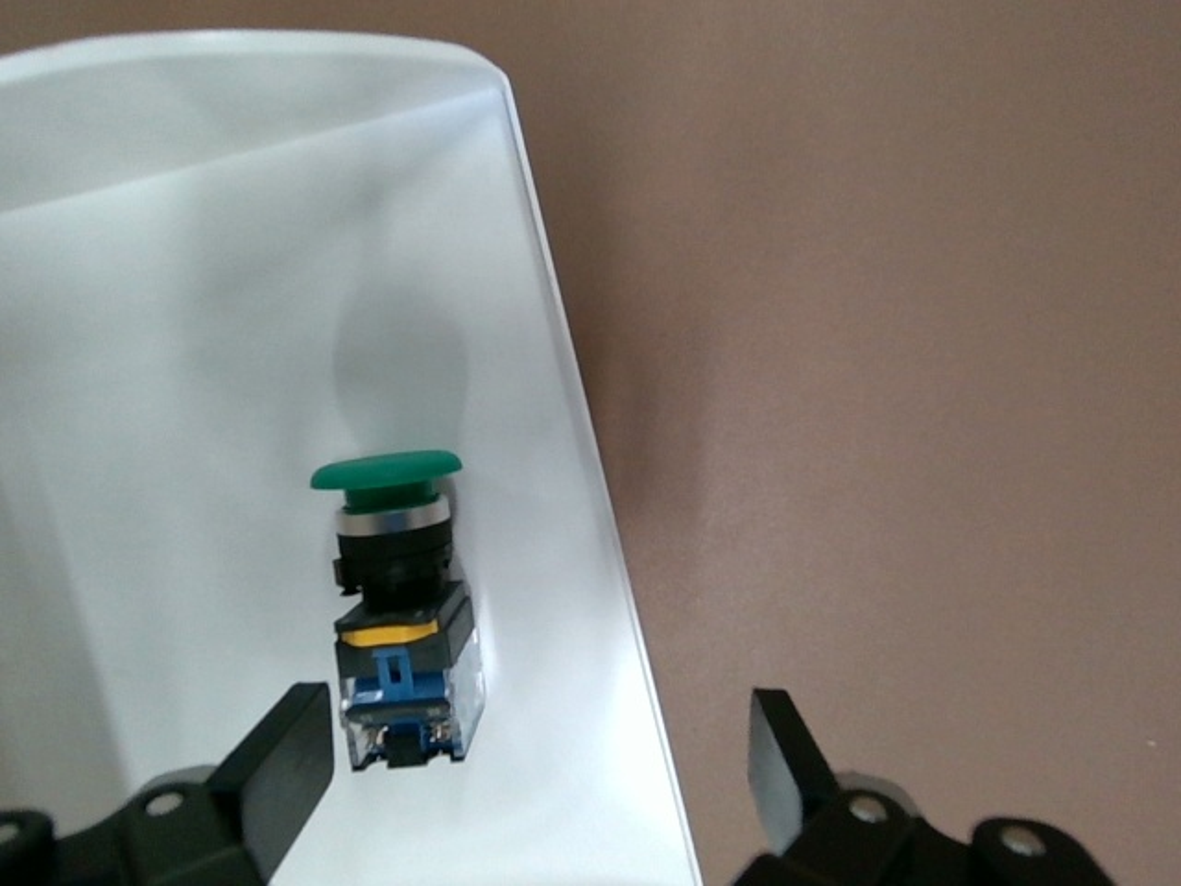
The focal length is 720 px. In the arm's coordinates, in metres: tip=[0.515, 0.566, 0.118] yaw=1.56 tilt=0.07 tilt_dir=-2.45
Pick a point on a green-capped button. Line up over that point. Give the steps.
Green-capped button: pixel (397, 610)
Going straight down, the gripper lands at: (563, 638)
Gap right in the image ≈ -0.040 m
Gap up in the image ≈ 0.018 m
Image right, in the arm's axes = (cos(yaw), sin(yaw)) = (cos(1.56), sin(1.56)) = (0.011, 1.000)
Image up, in the arm's axes = (-sin(yaw), cos(yaw)) = (-1.000, 0.011)
Move = gap right * image right + gap up * image up = -0.040 * (0.011, 1.000) + 0.018 * (-1.000, 0.011) = (-0.018, -0.040) m
Goal = tip + move = (0.515, 0.566) + (-0.018, -0.040) = (0.497, 0.526) m
Distance to move = sqrt((-0.018)^2 + (-0.040)^2) = 0.044 m
Already lined up (within 0.02 m)? 0.044 >= 0.02, so no
